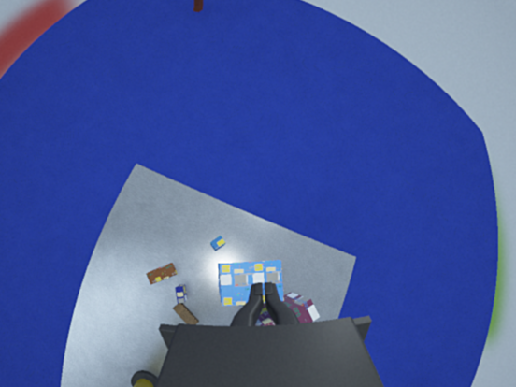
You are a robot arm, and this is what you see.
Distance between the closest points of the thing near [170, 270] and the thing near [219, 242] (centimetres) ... 11.7
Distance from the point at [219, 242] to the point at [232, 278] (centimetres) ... 15.9
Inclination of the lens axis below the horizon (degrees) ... 69
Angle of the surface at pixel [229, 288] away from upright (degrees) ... 90
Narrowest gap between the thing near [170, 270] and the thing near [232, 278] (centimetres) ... 11.1
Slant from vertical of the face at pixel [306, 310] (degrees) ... 90
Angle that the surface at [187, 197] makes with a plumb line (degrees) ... 90
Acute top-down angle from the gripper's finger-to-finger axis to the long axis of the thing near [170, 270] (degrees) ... 24
